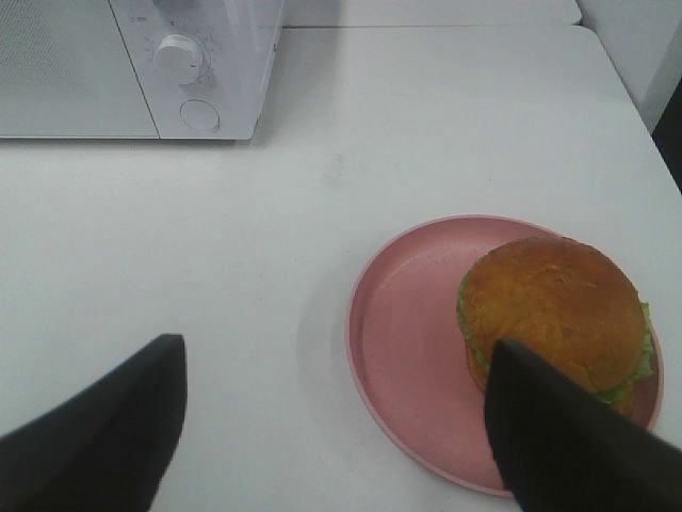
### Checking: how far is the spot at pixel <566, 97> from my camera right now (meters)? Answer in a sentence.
The spot at pixel <566, 97> has a depth from the camera of 0.566 meters.

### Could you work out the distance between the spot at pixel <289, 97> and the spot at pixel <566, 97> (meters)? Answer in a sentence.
The straight-line distance between the spot at pixel <289, 97> and the spot at pixel <566, 97> is 0.295 meters.

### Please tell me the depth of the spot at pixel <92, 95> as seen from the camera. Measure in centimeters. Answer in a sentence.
In this image, the depth of the spot at pixel <92, 95> is roughly 49.3 centimeters.

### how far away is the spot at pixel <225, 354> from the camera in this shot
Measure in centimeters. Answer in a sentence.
In this image, the depth of the spot at pixel <225, 354> is roughly 38.4 centimeters.

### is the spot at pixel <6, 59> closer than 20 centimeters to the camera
No.

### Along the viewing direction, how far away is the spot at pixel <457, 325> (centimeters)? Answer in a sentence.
The spot at pixel <457, 325> lies at roughly 38.3 centimeters from the camera.

